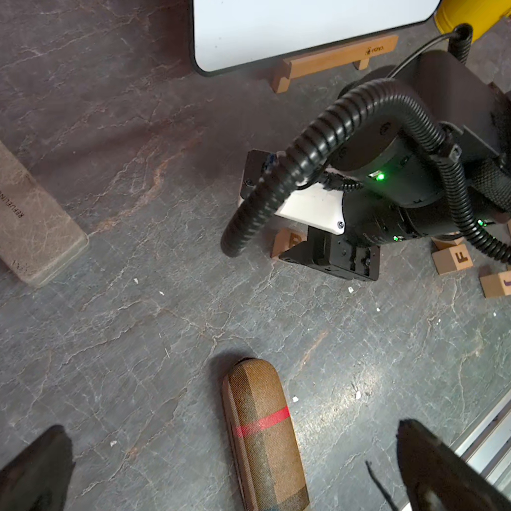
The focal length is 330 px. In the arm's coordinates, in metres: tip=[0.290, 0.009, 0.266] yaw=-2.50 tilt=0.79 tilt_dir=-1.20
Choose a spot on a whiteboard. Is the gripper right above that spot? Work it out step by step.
Whiteboard: at (272, 8)
Spot straight below the gripper: (170, 378)
Error right in the image ≈ 0.087 m
Error up in the image ≈ 0.360 m
Image right, in the arm's axes = (cos(yaw), sin(yaw)) = (cos(-2.50), sin(-2.50)) = (-0.801, -0.598)
Image up, in the arm's axes = (-sin(yaw), cos(yaw)) = (0.598, -0.801)
Move = error right × image right + error up × image up = 0.087 × (-0.801, -0.598) + 0.360 × (0.598, -0.801) = (0.146, -0.340) m
Target = tip + move = (0.290, 0.009) + (0.146, -0.340) = (0.436, -0.331) m
Distance to move = √(0.146² + (-0.340)²) = 0.370 m
Lined up (within 0.02 m)? 0.370 ≥ 0.02, so no
